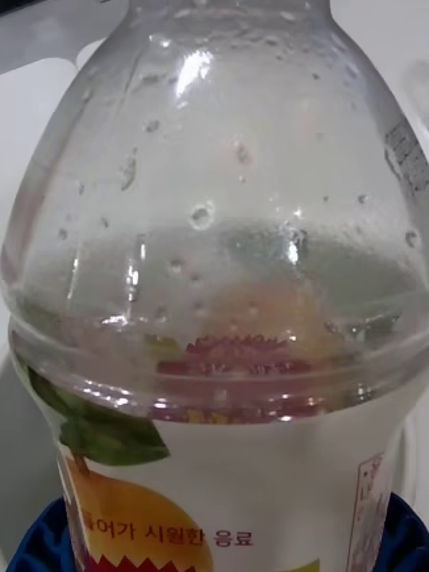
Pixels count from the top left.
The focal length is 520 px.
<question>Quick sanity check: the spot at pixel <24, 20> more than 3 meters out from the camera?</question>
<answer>No.</answer>
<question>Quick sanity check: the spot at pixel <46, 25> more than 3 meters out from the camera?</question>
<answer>No.</answer>
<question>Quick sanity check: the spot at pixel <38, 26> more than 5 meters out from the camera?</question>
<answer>No.</answer>
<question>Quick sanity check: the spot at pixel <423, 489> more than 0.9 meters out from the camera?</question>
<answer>No.</answer>
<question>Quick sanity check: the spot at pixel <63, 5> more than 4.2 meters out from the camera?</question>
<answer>No.</answer>
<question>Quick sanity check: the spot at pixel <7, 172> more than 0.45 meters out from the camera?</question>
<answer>Yes.</answer>
